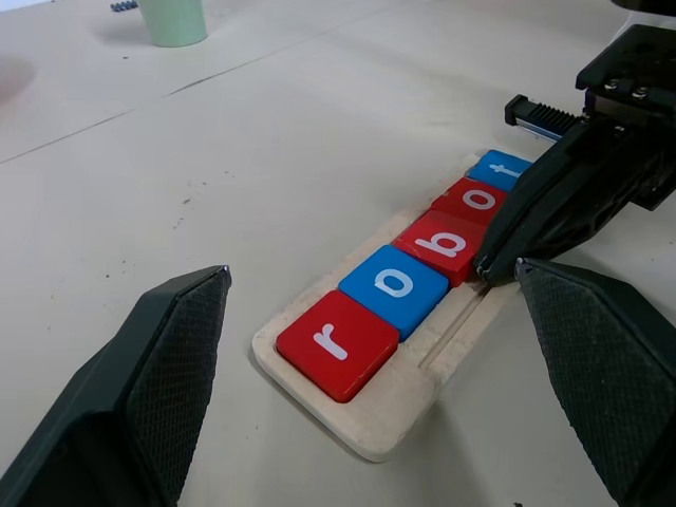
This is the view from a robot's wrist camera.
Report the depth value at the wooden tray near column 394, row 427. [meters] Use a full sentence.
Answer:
The wooden tray near column 394, row 427 is at a depth of 0.119m.
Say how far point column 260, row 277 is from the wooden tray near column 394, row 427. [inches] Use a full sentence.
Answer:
In the real scene, point column 260, row 277 and the wooden tray near column 394, row 427 are separated by 3.2in, point to point.
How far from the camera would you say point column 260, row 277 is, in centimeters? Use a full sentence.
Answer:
Point column 260, row 277 lies at roughly 17.0cm from the camera.
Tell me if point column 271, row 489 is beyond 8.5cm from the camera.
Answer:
yep
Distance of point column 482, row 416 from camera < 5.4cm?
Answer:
nope
